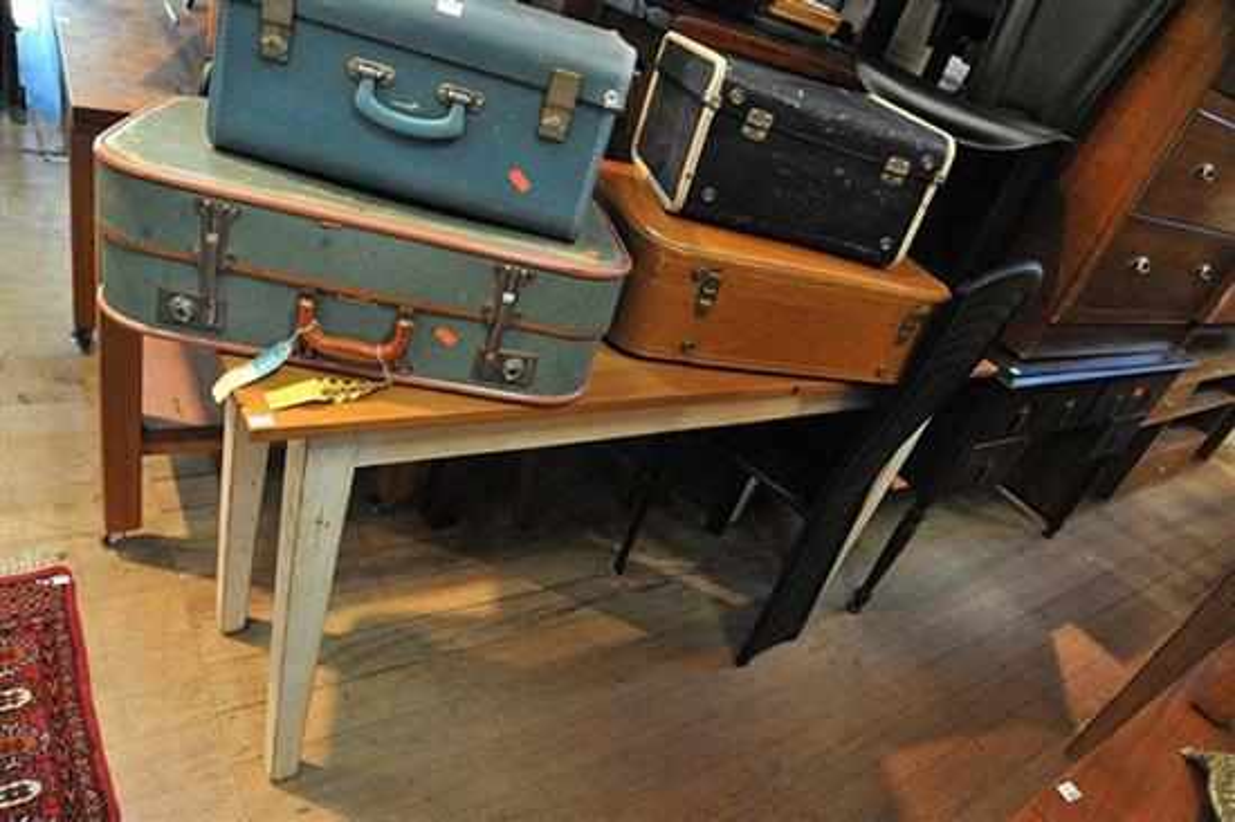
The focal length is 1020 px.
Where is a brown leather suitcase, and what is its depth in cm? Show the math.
Position in the image: (757, 297)
Edge pixels: (636, 266), (919, 338)
Size in pixels = sqrt((919 - 636)**2 + (338 - 266)**2) = 292 px
Physical size ~ 44.8 cm
Distance from the camera = focal length * physical size / size in pixels = 1020 * 44.8 / 292 = 156.5 cm
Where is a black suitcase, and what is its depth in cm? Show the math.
Position in the image: (787, 156)
Edge pixels: (643, 111), (930, 198)
Size in pixels = sqrt((930 - 643)**2 + (198 - 111)**2) = 300 px
Physical size ~ 45.5 cm
Distance from the camera = focal length * physical size / size in pixels = 1020 * 45.5 / 300 = 154.7 cm
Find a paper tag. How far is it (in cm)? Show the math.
Position in the image: (254, 369)
Edge pixels: (212, 394), (295, 342)
Size in pixels = sqrt((295 - 212)**2 + (394 - 342)**2) = 98 px
Physical size ~ 11.7 cm
Distance from the camera = focal length * physical size / size in pixels = 1020 * 11.7 / 98 = 121.8 cm
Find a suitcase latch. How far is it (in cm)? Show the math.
Position in the image: (207, 270)
Edge pixels: (189, 326), (223, 203)
Size in pixels = sqrt((223 - 189)**2 + (326 - 203)**2) = 128 px
Physical size ~ 14.9 cm
Distance from the camera = focal length * physical size / size in pixels = 1020 * 14.9 / 128 = 118.7 cm
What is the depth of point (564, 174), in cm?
128.1
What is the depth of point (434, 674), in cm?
183.5
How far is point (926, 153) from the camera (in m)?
1.575
